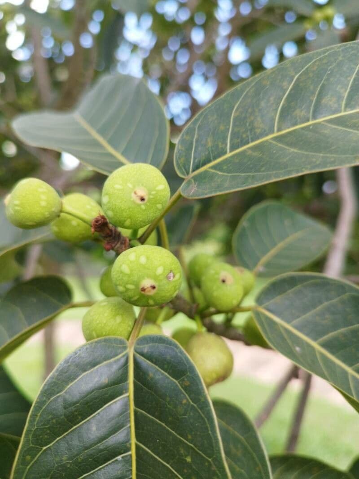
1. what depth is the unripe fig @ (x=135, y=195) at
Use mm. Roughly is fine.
161
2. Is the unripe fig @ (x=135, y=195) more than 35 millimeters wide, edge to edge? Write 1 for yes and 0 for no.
0
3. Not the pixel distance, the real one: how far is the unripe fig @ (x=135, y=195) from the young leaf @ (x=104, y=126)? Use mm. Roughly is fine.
79
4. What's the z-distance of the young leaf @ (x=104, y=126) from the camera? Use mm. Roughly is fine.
232
